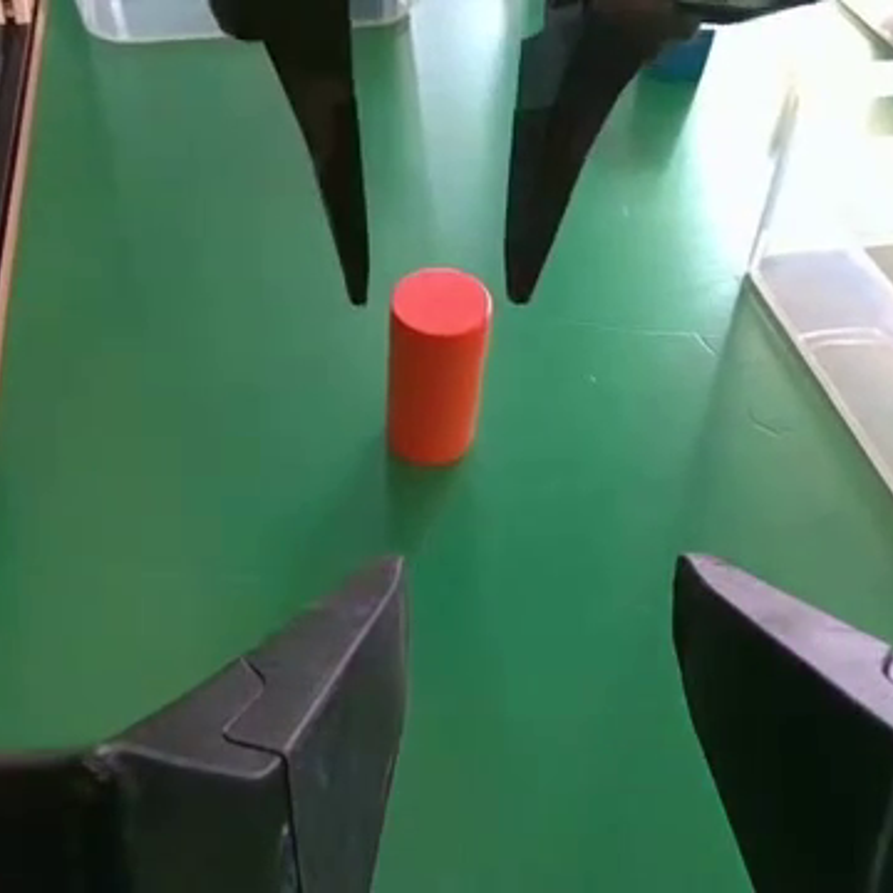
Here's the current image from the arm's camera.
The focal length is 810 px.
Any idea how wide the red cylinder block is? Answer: 27 millimeters
